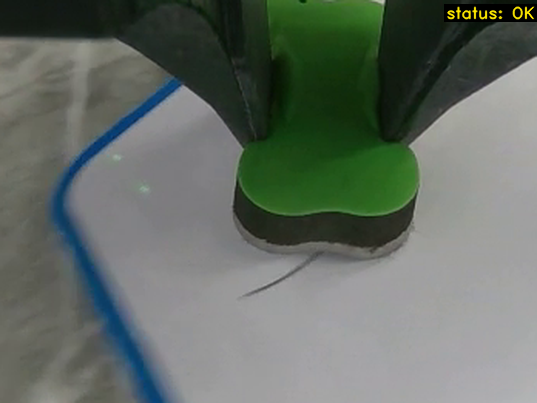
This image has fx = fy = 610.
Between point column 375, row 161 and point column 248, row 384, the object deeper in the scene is point column 248, row 384.
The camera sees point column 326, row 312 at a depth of 0.221 m.
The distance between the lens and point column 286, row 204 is 0.131 m.
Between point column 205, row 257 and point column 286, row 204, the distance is 0.099 m.
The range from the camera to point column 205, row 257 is 0.224 m.
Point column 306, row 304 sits 0.221 m from the camera.
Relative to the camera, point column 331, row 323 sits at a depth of 0.220 m.
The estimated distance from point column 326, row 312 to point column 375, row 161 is 0.100 m.
